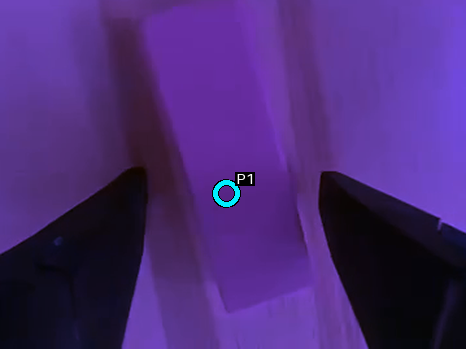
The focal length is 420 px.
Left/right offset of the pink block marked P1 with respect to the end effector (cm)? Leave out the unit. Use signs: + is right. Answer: -0.5
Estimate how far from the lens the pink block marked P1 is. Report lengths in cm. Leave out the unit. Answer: 9.4
